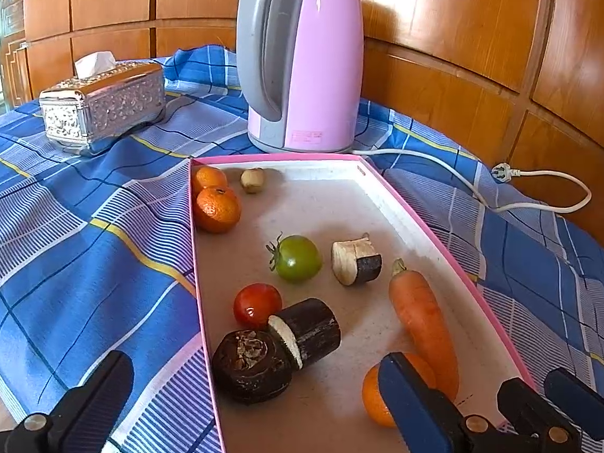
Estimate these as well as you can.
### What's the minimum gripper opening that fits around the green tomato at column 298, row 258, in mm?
36 mm.

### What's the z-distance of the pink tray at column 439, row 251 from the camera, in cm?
23.1 cm.

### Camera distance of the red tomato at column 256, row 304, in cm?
18.9 cm.

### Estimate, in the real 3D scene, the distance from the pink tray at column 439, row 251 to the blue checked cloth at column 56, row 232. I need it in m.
0.334 m.

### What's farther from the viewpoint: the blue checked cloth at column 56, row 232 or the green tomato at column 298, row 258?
The blue checked cloth.

